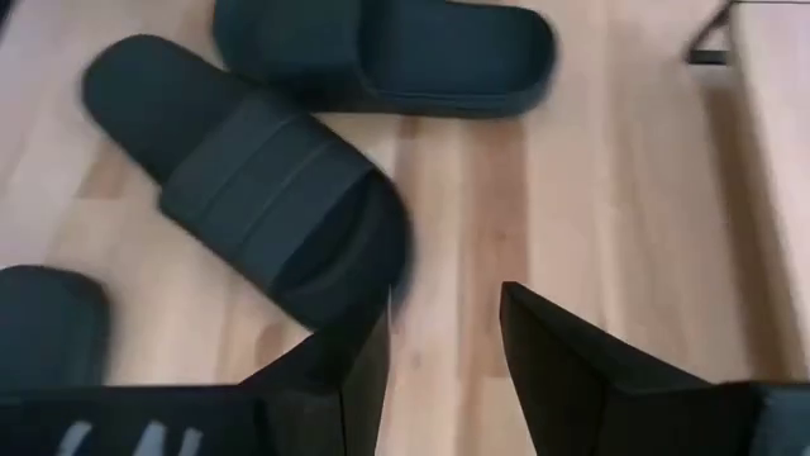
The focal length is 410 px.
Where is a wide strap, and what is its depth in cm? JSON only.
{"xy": [255, 189], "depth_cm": 20.3}
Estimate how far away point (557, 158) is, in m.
0.270
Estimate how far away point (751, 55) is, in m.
0.240
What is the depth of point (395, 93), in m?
0.262
